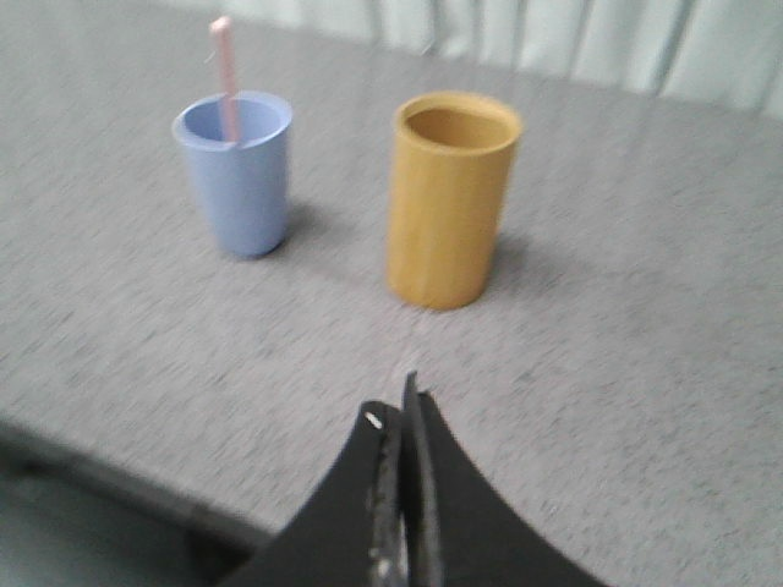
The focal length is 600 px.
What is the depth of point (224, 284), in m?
0.46
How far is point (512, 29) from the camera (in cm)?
75.0
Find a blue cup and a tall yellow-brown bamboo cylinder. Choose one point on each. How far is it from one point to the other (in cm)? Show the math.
Blue cup: at (237, 177), depth ≈ 42.0 cm
Tall yellow-brown bamboo cylinder: at (455, 137), depth ≈ 43.1 cm
Gap across the image ≈ 15.6 cm
Depth gap = 43.1 − 42.0 = 1.1 cm
Total distance = √(gap across the image² + depth gap²) = √(15.6² + 1.1²) = 15.6 cm
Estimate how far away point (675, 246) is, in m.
0.51
